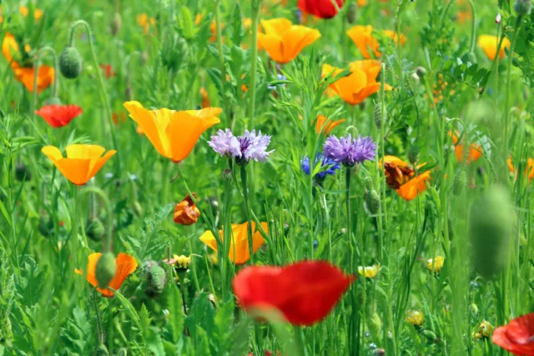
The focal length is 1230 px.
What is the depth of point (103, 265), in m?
0.70
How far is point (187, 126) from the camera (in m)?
0.85
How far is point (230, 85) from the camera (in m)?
1.07
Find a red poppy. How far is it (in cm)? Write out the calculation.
Position in the image: (292, 290)
Endpoints: (234, 290), (348, 288)
Size in the image = sqrt((348 - 234)^2 + (290 - 288)^2) = 114 px
Real size: about 5.4 cm
Distance from the camera = focal length * real size / size in the image = 1230 * 5.4 / 114 = 58.3 cm
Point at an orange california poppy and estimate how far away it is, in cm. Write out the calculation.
Position in the image: (173, 127)
Endpoints: (130, 117), (219, 122)
Size in the image = sqrt((219 - 130)^2 + (122 - 117)^2) = 89 px
Real size: about 6.2 cm
Distance from the camera = focal length * real size / size in the image = 1230 * 6.2 / 89 = 85.7 cm
